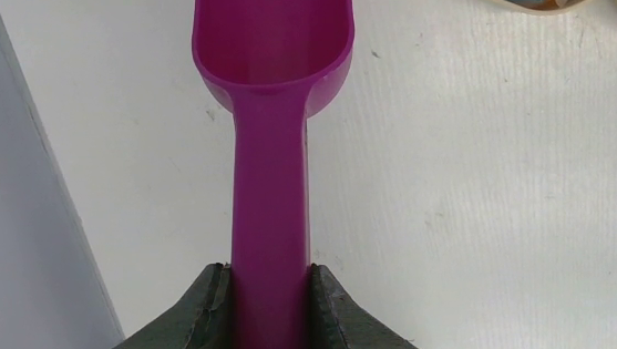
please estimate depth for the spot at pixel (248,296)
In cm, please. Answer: I'd estimate 12.4 cm.
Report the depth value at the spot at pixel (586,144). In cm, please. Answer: It's about 34.3 cm away.
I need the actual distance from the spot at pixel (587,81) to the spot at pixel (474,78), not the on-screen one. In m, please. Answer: 0.071 m or so.
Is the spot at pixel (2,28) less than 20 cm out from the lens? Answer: No
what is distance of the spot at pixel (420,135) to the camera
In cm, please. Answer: Close to 36.2 cm.
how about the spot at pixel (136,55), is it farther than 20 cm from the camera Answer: Yes
